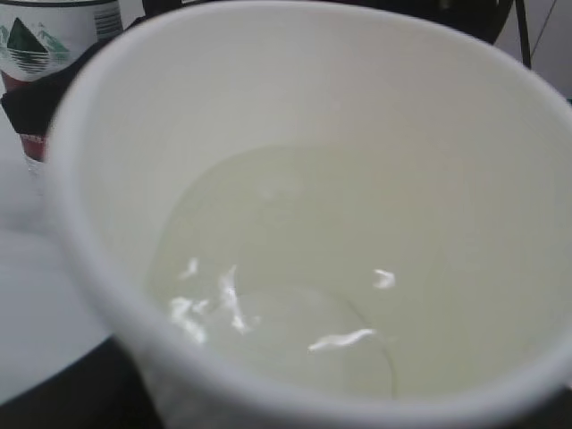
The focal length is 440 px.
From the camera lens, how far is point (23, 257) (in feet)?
0.860

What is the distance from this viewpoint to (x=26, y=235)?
276 mm

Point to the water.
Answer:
(286,278)

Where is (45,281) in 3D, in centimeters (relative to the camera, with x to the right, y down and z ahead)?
(-13.6, 4.6, 25.0)

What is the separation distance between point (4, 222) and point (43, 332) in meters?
0.096

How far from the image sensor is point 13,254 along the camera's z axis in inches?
10.35

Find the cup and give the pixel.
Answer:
(295, 99)

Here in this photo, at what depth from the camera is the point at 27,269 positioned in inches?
10.05

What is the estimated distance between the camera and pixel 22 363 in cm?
21.1

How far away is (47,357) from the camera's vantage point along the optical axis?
215 millimetres

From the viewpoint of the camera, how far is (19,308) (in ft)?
0.769

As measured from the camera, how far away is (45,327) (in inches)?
8.94

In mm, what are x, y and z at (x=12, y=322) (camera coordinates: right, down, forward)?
(-141, 63, 228)
